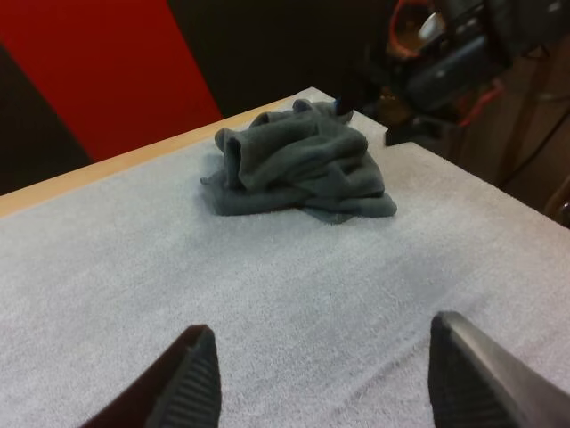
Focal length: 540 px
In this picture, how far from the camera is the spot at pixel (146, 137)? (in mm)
1093
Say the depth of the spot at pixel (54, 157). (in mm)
994
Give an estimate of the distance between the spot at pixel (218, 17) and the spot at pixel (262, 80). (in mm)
190
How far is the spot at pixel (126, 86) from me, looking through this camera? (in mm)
1004
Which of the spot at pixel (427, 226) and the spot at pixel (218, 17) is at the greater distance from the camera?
spot at pixel (218, 17)
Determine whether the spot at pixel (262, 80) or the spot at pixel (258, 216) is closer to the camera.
spot at pixel (258, 216)
